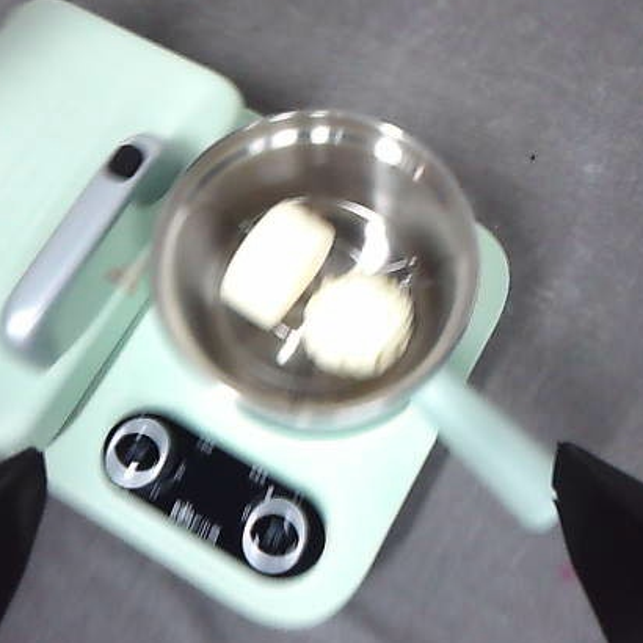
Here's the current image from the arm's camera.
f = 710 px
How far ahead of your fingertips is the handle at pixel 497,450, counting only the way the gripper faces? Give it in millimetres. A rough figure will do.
169 mm
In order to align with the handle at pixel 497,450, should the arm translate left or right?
right
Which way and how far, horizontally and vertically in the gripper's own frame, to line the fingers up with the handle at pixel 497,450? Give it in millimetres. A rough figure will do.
right: 89 mm / down: 108 mm
